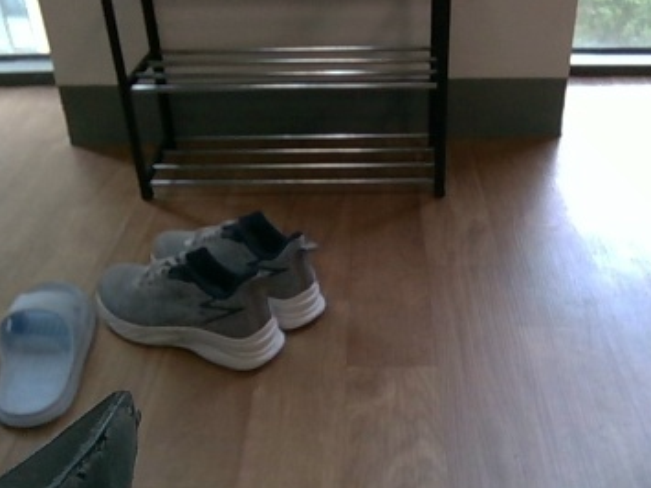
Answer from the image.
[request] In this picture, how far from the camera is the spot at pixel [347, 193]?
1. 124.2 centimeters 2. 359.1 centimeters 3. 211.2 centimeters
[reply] 1
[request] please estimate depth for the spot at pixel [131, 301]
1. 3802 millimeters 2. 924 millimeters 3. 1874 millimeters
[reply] 2
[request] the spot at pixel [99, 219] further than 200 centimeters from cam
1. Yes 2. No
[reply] 2
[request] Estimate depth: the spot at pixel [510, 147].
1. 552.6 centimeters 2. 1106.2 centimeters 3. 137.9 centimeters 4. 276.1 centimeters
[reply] 3
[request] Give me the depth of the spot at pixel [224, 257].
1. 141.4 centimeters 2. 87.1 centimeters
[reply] 2
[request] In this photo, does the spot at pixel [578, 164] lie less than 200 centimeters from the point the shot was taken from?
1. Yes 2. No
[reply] 1
